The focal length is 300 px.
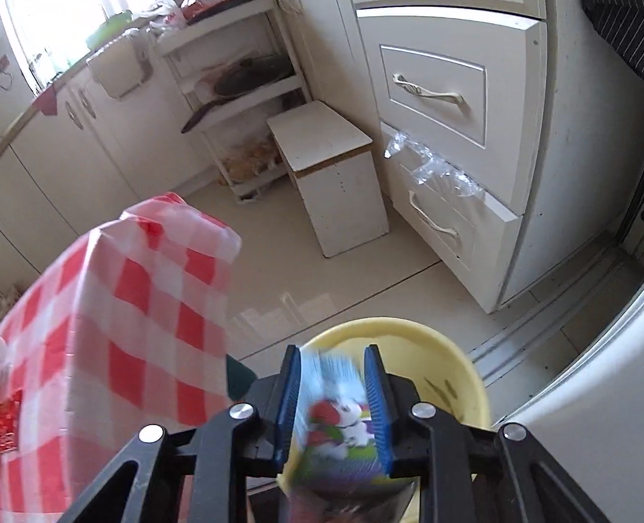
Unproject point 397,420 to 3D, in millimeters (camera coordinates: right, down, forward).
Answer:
(21, 44, 73)

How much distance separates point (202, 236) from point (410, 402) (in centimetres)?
45.0

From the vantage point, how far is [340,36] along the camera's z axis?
45.6 centimetres

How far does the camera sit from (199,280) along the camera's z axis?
437 millimetres

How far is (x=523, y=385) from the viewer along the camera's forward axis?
41.5 cm

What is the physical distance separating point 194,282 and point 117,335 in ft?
0.608

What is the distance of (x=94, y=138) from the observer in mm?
808

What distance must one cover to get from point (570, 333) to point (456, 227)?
34.9 centimetres

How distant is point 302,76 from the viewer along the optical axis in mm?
783

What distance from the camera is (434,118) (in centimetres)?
34.7

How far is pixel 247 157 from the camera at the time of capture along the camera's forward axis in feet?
2.986

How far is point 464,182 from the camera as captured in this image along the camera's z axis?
34.7cm

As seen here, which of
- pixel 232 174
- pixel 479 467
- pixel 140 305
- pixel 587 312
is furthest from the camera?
pixel 232 174

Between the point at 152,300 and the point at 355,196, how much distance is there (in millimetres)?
457

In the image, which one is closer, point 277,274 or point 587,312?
point 587,312

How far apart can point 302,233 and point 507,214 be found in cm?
57.8

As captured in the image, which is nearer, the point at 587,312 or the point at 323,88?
the point at 587,312

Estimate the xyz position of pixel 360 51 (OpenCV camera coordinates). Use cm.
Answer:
(6.2, -36.9, 42.7)

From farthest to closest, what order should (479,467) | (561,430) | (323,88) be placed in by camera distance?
(323,88) > (561,430) > (479,467)

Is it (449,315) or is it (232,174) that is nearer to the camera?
(449,315)

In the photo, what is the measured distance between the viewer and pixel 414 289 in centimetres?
61.3

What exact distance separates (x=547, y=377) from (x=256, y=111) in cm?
101.5

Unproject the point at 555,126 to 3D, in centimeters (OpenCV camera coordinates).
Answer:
(21.8, -13.4, 19.8)
